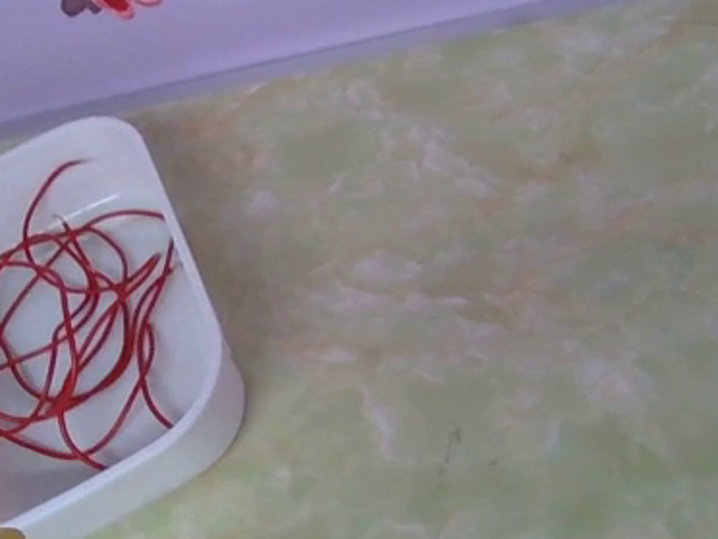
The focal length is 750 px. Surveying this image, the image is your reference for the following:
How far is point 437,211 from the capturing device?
0.454 m

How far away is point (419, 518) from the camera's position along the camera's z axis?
358mm

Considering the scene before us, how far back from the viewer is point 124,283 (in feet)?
1.539

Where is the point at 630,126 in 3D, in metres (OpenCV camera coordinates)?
(0.167, -0.088, 0.453)

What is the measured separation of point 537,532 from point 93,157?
13.82 inches

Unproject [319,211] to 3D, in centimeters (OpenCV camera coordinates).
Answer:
(-2.5, -3.7, 47.6)

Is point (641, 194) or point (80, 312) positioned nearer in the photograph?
point (641, 194)

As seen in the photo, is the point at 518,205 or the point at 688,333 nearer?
the point at 688,333

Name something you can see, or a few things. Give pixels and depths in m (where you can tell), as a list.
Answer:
- bare counter [581,340]: 0.386 m
- red cable [41,331]

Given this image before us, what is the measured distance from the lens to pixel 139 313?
0.458m

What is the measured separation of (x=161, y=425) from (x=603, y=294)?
0.817ft

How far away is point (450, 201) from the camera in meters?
0.455

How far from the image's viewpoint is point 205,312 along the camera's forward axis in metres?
0.373

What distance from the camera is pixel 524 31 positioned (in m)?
0.520

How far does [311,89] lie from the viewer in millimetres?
540

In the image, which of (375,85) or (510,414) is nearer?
(510,414)

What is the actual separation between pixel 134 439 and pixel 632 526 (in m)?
0.258

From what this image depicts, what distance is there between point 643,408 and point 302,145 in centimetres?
27.8
